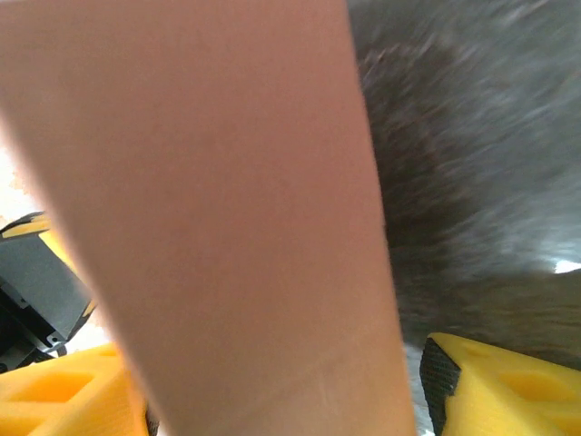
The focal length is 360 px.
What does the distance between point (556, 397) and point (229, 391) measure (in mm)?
61

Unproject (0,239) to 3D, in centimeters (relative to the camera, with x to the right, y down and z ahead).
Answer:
(-14.1, 1.2, 16.8)

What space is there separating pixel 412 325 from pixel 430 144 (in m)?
0.057

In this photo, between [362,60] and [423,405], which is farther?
[423,405]

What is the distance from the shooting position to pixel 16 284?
170 millimetres

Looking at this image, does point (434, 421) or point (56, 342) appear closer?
point (434, 421)

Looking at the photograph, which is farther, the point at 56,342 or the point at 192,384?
the point at 56,342

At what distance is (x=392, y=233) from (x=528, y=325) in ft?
0.121

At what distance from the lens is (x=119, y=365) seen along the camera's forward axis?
0.071 meters

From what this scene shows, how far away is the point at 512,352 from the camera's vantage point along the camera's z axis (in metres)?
0.076

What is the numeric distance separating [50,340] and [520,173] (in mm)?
225

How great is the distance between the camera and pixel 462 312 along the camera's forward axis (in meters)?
0.089

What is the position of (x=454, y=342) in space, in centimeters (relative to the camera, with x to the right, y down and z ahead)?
(3.7, 3.0, 8.2)

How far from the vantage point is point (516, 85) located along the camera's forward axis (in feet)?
0.194

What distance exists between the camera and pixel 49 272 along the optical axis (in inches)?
6.49

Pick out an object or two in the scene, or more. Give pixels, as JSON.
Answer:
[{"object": "box", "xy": [218, 199]}]

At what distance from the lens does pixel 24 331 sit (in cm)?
18.5

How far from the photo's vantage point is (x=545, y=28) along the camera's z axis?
2.10 inches
